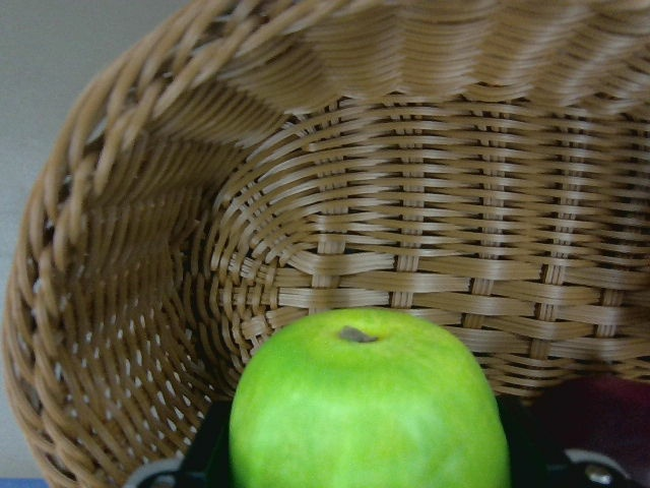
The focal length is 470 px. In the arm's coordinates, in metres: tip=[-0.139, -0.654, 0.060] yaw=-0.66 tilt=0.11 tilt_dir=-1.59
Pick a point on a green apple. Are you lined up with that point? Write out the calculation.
Green apple: pixel (358, 397)
Spot straight below the gripper: (346, 353)
Gap right in the picture ≈ -0.005 m (measured parallel to the ground, though from here the point appears right of the landing spot)
Gap up in the picture ≈ 0.026 m (measured parallel to the ground, though from here the point appears below the landing spot)
Picture right, in the arm's axes = (cos(yaw), sin(yaw)) = (cos(-0.66), sin(-0.66)) = (0.790, -0.613)
Picture up, in the arm's axes = (-sin(yaw), cos(yaw)) = (0.613, 0.790)
Move = gap right × picture right + gap up × picture up = -0.005 × (0.790, -0.613) + 0.026 × (0.613, 0.790) = (0.012, 0.024) m
Target = tip + move = (-0.139, -0.654) + (0.012, 0.024) = (-0.127, -0.630) m
Distance to move = √(0.012² + 0.024²) = 0.027 m
Lined up (within 0.02 m)? 0.027 ≥ 0.02, so no
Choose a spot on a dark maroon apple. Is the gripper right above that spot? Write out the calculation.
Dark maroon apple: pixel (599, 414)
Spot straight below the gripper: (346, 353)
Gap right in the picture ≈ 0.095 m
Gap up in the picture ≈ -0.015 m
Picture right, in the arm's axes = (cos(yaw), sin(yaw)) = (cos(-0.66), sin(-0.66)) = (0.790, -0.613)
Picture up, in the arm's axes = (-sin(yaw), cos(yaw)) = (0.613, 0.790)
Move = gap right × picture right + gap up × picture up = 0.095 × (0.790, -0.613) + (-0.015) × (0.613, 0.790) = (0.066, -0.070) m
Target = tip + move = (-0.139, -0.654) + (0.066, -0.070) = (-0.073, -0.724) m
Distance to move = √(0.066² + (-0.070)²) = 0.096 m
Lined up (within 0.02 m)? 0.096 ≥ 0.02, so no
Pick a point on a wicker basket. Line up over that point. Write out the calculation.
Wicker basket: pixel (282, 160)
Spot straight below the gripper: (346, 353)
Gap right in the picture ≈ -0.024 m
Gap up in the picture ≈ 0.085 m
Picture right, in the arm's axes = (cos(yaw), sin(yaw)) = (cos(-0.66), sin(-0.66)) = (0.790, -0.613)
Picture up, in the arm's axes = (-sin(yaw), cos(yaw)) = (0.613, 0.790)
Move = gap right × picture right + gap up × picture up = -0.024 × (0.790, -0.613) + 0.085 × (0.613, 0.790) = (0.033, 0.082) m
Target = tip + move = (-0.139, -0.654) + (0.033, 0.082) = (-0.106, -0.572) m
Distance to move = √(0.033² + 0.082²) = 0.088 m
Lined up before the move (within 0.02 m)? 0.088 ≥ 0.02, so no
